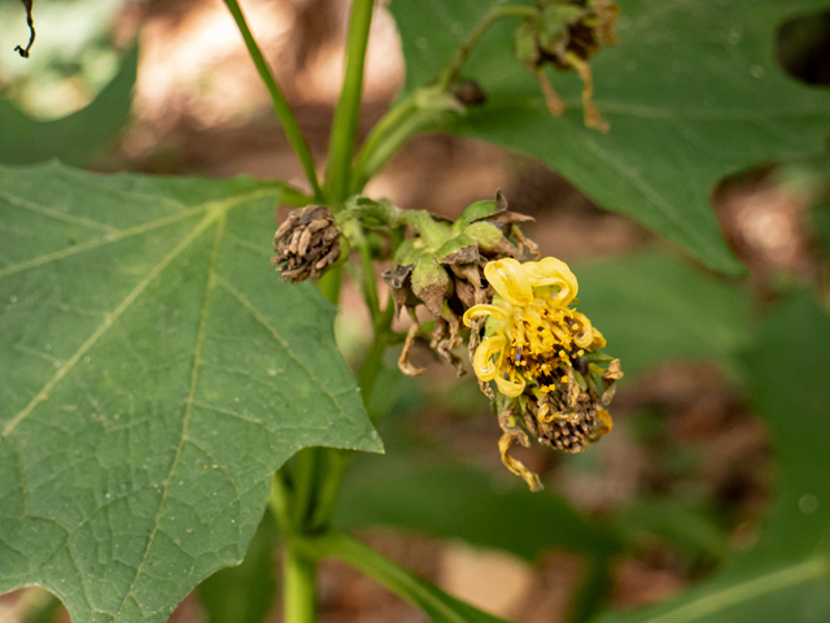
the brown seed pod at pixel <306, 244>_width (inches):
0.4
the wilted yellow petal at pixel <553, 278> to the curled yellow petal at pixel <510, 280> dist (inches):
0.2
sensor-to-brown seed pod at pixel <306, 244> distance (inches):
6.4
